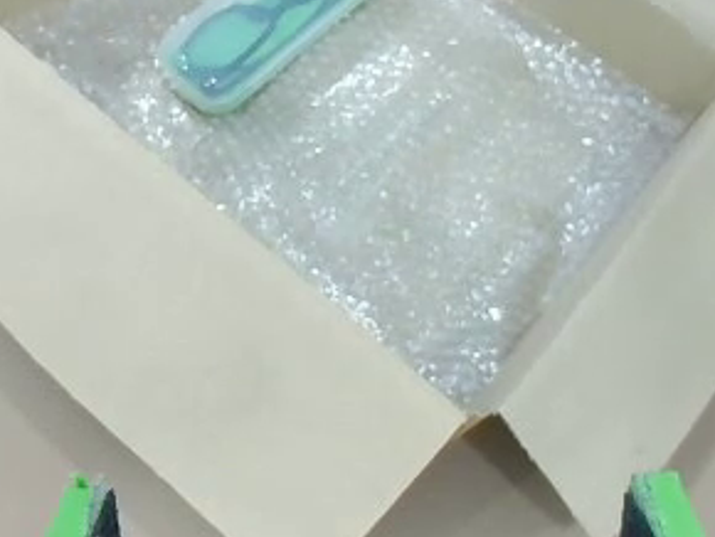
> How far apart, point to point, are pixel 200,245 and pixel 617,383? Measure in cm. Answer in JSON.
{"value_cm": 21.0}
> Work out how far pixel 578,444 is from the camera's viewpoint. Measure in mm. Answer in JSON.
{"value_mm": 408}
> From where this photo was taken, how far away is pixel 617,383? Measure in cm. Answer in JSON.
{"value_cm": 41.9}
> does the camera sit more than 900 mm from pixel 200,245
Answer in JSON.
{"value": false}
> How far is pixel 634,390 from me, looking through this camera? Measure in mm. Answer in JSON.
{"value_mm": 427}
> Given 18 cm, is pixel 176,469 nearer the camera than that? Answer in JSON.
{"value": false}
